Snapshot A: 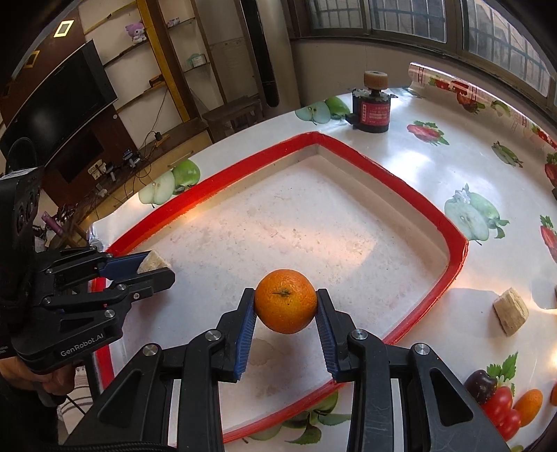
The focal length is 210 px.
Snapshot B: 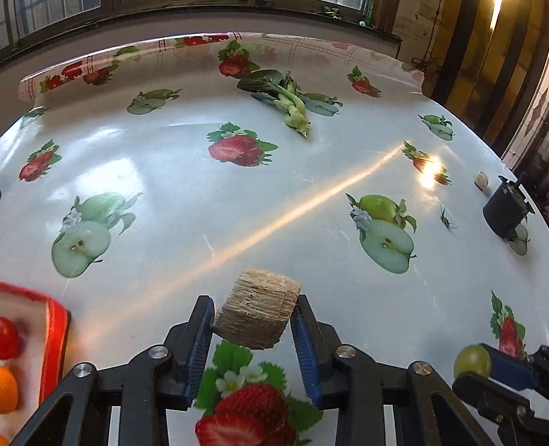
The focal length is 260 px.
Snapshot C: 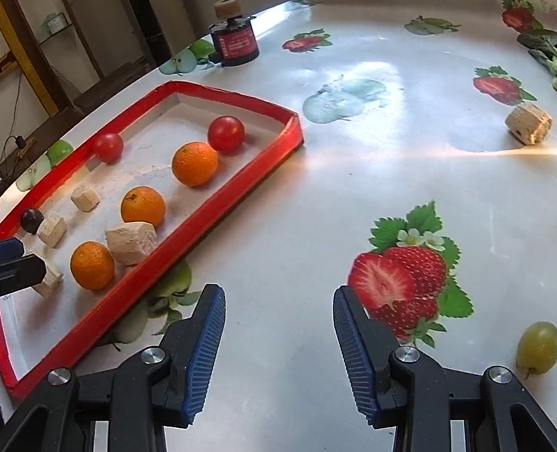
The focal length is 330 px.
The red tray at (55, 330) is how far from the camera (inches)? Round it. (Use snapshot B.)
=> 4in.
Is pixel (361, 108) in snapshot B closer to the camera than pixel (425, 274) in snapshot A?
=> No.
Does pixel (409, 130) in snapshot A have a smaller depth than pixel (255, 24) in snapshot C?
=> Yes.
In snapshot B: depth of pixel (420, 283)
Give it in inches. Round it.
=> 8in.
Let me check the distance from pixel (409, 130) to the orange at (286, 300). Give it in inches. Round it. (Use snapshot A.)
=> 13in.
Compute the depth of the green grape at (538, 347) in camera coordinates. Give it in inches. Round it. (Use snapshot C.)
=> 4in.
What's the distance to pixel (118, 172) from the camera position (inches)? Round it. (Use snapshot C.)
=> 12in.
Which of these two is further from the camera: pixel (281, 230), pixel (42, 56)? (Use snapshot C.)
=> Pixel (42, 56).
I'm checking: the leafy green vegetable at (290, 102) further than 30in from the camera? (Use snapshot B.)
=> No.
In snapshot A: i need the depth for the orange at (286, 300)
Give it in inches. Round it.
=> 4in.
